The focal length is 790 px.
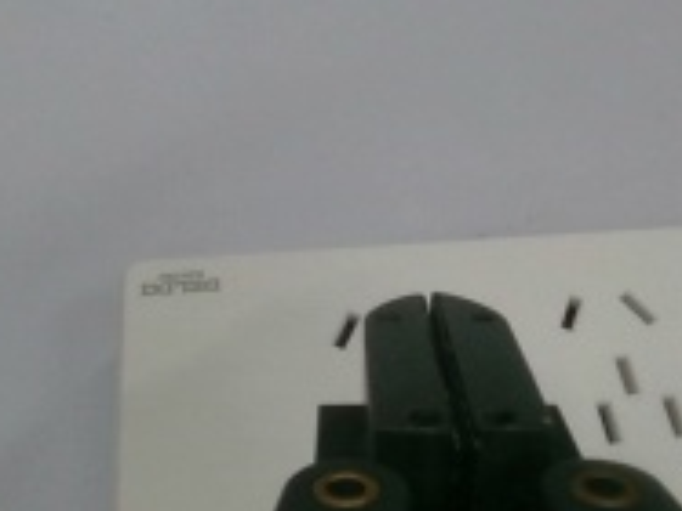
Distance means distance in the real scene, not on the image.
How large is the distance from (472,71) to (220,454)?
0.144 m

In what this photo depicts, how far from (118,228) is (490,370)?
12.5 centimetres

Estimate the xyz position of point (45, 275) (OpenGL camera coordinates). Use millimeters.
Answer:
(-68, -5, -182)

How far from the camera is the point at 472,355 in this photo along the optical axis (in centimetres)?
9.2

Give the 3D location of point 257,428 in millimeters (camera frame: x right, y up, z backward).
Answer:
(-15, -30, -135)

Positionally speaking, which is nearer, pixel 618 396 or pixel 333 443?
pixel 333 443

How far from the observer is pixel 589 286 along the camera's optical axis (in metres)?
0.157

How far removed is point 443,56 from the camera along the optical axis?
0.771 ft

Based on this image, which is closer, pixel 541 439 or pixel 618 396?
pixel 541 439

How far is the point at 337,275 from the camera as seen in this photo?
0.509 ft

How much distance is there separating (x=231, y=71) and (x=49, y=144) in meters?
0.054

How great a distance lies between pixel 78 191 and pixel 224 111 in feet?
0.147

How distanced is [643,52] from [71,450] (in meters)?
0.195

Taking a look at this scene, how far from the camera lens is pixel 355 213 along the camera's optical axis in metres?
0.197

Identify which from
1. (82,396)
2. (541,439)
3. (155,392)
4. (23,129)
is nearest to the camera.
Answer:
(541,439)

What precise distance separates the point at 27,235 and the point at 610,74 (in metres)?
0.166

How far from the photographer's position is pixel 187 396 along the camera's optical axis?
0.139m

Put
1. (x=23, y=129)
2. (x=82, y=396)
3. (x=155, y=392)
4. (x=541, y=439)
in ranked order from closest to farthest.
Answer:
(x=541, y=439), (x=155, y=392), (x=82, y=396), (x=23, y=129)

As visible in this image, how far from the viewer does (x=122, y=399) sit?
13.8cm

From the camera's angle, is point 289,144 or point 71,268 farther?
point 289,144

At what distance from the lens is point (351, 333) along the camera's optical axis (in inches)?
5.83

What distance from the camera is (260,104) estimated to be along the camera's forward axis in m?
0.219

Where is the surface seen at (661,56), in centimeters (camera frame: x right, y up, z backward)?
(9.6, 5.9, -24.0)
